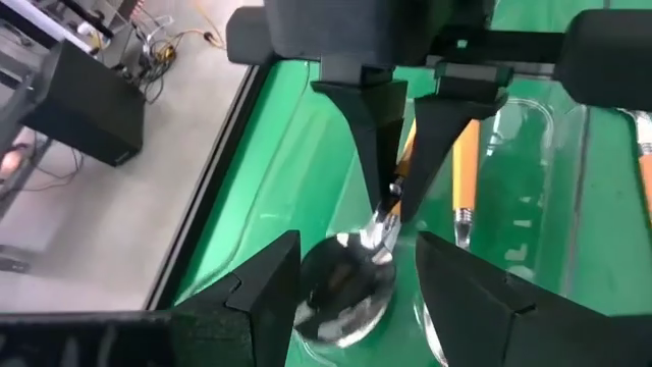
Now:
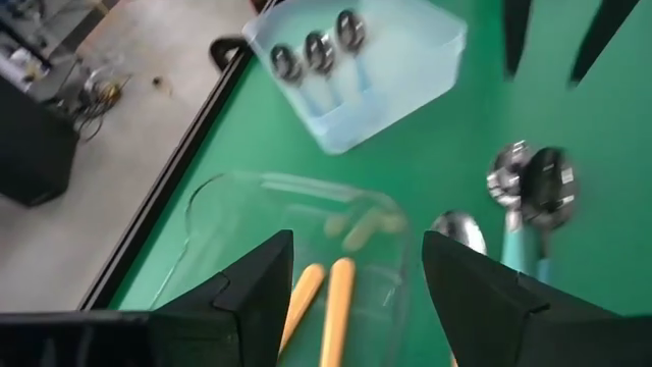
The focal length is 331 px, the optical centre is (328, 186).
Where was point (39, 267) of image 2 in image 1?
[130, 217]
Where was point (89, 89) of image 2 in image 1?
[147, 52]
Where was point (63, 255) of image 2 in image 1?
[148, 206]
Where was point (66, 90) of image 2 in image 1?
[127, 57]
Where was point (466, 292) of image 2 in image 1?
on the gripper
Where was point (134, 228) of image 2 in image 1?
[233, 117]
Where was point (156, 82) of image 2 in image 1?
[206, 37]
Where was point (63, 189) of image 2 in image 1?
[139, 148]
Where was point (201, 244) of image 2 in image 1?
[303, 122]
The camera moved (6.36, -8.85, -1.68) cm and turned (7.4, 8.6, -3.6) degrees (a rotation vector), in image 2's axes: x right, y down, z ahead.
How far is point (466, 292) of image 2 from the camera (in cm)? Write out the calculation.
In image 1: it moves with the camera, so can't triangulate
Depth: about 7.9 cm
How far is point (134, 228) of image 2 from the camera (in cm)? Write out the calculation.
In image 1: (233, 117)
Lens distortion: small
Without the rotation = (233, 117) rotated by (-7.4, -8.6, 3.6) degrees = (182, 151)
Disparity in y = 151 - 228 = -77 px
Pixels from centre = 151 - 186 = -35 px
Depth = (focal length * move down - pixels from centre * move ahead) / disparity = (331 * (-8.85) - (-35) * (-1.68)) / (-77) = (-2929.35 - 58.8) / (-77) = -2988.15 / (-77) = 38.8 cm
